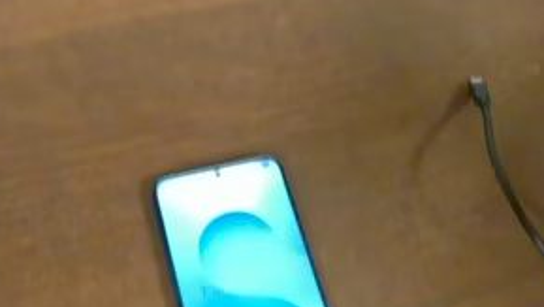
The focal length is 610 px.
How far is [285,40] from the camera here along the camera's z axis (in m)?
0.407

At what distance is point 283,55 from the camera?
402mm

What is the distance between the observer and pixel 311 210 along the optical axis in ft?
1.178

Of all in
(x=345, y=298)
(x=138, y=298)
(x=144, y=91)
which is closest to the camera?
(x=138, y=298)

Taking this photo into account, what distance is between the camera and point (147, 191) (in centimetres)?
34.5

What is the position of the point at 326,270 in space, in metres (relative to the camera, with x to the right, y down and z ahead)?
(0.030, 0.065, 0.345)

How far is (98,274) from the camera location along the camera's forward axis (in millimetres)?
320

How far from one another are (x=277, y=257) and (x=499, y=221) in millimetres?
145

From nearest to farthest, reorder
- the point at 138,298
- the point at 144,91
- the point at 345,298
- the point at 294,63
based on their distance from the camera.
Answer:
the point at 138,298 < the point at 345,298 < the point at 144,91 < the point at 294,63

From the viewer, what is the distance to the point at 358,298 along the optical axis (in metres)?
0.342

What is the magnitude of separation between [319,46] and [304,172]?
0.094 meters

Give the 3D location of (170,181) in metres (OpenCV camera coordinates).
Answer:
(-0.057, 0.016, 0.342)

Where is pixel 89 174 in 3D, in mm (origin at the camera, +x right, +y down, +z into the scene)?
(-103, 12, 342)

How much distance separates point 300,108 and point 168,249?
0.406ft

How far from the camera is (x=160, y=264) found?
0.329m

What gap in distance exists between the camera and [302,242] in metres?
0.341

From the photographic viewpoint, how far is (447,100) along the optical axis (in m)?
0.411

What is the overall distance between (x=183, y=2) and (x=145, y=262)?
17.7cm

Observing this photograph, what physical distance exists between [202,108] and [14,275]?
14.2cm

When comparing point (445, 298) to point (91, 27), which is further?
point (91, 27)

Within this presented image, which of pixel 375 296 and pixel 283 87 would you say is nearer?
pixel 375 296

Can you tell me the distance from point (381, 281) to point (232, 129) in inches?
4.90

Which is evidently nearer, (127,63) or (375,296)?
(375,296)
